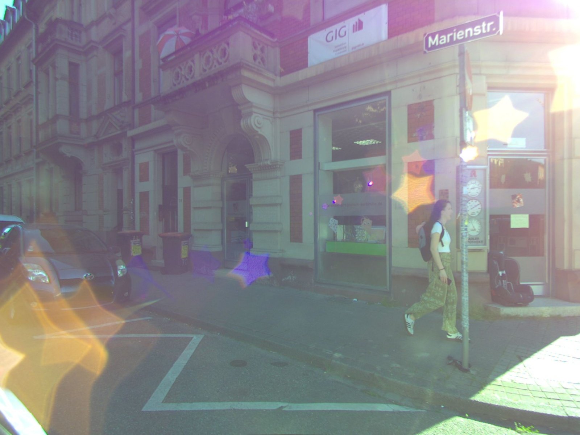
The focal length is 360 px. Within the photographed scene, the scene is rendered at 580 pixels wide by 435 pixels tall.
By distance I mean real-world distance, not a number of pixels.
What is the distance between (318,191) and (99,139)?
33.1ft

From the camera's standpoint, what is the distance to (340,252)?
680 centimetres

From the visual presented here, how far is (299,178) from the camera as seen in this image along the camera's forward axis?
7277 mm

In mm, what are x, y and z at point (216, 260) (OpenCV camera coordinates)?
(-1847, 1036, 9039)

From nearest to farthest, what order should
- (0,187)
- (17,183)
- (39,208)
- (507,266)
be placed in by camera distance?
1. (507,266)
2. (39,208)
3. (17,183)
4. (0,187)

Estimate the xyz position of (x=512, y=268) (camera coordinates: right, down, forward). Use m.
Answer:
(3.38, 0.75, 5.50)

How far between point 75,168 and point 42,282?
12287 mm

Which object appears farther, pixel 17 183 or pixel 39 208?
pixel 17 183

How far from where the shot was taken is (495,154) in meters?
5.60

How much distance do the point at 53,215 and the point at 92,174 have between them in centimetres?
503

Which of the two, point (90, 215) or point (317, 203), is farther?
point (90, 215)

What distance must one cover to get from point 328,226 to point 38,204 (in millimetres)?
18047

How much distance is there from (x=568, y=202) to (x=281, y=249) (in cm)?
499

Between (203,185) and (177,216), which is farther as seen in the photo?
(177,216)

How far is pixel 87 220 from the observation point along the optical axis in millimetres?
14393

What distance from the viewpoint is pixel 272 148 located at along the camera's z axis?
7.59 meters

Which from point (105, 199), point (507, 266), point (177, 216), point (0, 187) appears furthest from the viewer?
point (0, 187)

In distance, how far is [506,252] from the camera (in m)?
5.60

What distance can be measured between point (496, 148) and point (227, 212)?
20.0 ft

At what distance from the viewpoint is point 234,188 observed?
1110cm

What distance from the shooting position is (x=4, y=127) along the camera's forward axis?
23.6 meters

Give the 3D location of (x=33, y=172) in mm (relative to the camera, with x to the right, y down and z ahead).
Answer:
(-13518, -2294, 19087)

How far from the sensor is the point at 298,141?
7359 mm
